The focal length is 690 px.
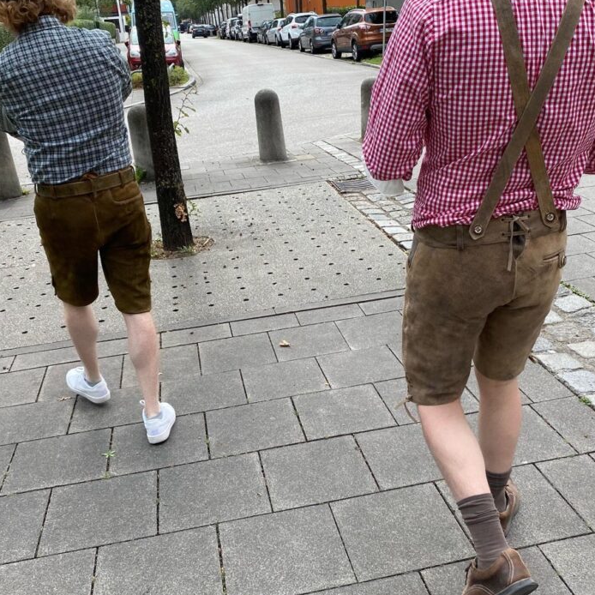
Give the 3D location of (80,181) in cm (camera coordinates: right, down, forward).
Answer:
(-89, -47, 281)

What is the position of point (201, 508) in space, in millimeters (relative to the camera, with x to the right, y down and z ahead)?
(-369, 816, 2640)

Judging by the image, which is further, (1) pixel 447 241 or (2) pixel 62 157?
(2) pixel 62 157

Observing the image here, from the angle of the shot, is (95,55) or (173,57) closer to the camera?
(95,55)

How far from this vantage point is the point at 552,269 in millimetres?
1899

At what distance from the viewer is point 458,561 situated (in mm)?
2296

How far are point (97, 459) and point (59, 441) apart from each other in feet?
0.88

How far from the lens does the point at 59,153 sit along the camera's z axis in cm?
276

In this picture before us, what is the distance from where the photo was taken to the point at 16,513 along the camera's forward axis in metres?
2.70

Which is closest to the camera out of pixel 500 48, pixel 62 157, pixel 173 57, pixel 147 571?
pixel 500 48

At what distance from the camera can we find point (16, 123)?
109 inches

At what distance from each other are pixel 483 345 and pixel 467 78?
80 centimetres

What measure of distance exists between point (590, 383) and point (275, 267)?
2613mm

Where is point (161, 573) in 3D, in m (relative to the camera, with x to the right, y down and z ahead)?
(-0.46, 0.94, 2.33)

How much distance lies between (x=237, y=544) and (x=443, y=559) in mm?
722

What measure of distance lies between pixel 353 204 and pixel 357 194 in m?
0.43

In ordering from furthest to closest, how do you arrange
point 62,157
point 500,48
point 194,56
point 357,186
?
point 194,56 → point 357,186 → point 62,157 → point 500,48

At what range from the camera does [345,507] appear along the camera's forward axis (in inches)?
102

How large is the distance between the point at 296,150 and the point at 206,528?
7894 millimetres

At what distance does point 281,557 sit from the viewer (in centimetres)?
237

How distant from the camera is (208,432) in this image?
3145 mm

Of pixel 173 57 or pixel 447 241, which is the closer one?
pixel 447 241

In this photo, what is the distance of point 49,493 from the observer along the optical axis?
110 inches
